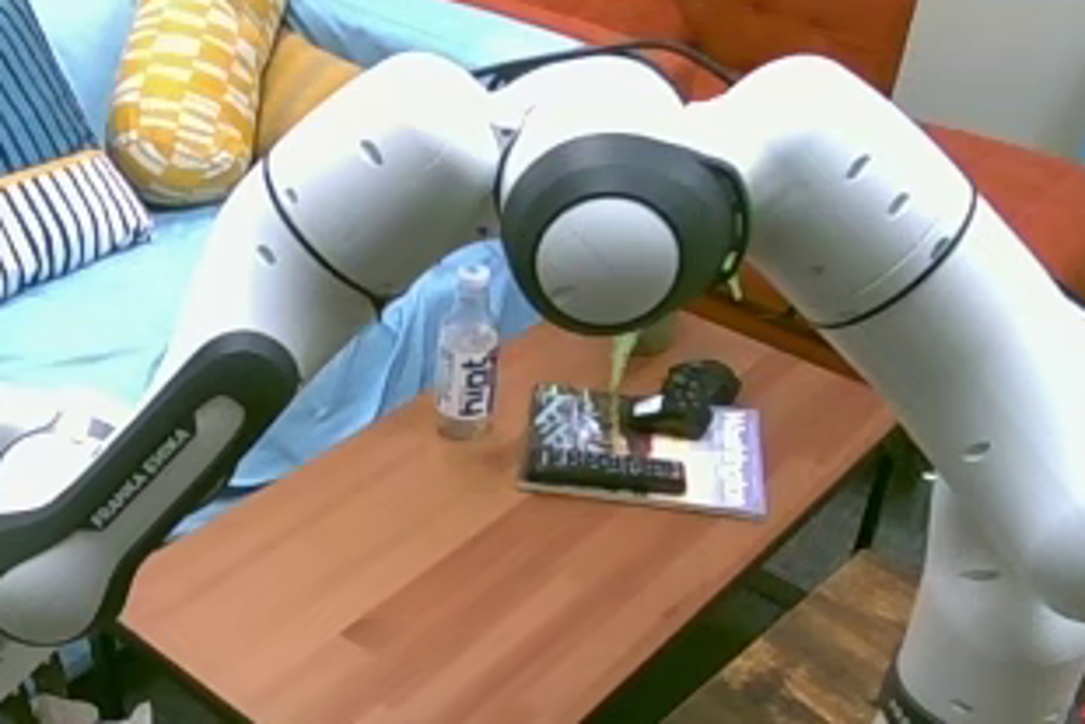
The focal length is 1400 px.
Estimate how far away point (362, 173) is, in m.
0.746
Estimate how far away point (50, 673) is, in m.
1.047
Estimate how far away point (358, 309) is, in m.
0.796
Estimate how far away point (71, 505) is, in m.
0.801
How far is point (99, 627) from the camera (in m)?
0.841
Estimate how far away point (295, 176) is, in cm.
76.5
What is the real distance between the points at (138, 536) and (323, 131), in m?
0.254
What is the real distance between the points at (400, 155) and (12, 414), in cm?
30.9
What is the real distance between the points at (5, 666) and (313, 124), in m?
0.462
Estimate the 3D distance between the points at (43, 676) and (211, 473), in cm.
32.8
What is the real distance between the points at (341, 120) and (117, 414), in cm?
26.4
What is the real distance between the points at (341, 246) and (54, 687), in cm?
46.8
